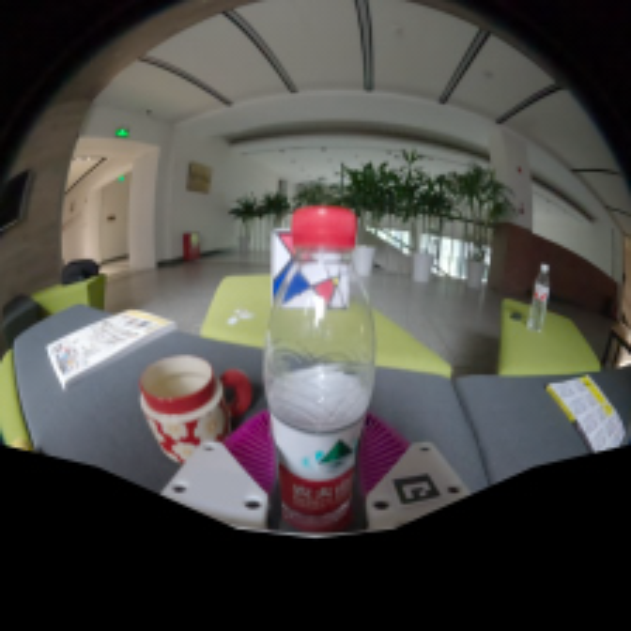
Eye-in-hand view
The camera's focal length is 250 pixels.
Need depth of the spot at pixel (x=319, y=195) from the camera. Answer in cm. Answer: 533 cm
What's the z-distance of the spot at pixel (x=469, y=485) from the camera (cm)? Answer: 17 cm
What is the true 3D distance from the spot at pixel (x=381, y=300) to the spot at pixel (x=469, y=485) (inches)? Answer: 90 in
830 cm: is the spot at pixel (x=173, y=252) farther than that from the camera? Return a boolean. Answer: False
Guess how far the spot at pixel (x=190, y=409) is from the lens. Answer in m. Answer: 0.19 m
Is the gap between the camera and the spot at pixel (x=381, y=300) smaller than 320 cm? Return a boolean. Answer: True
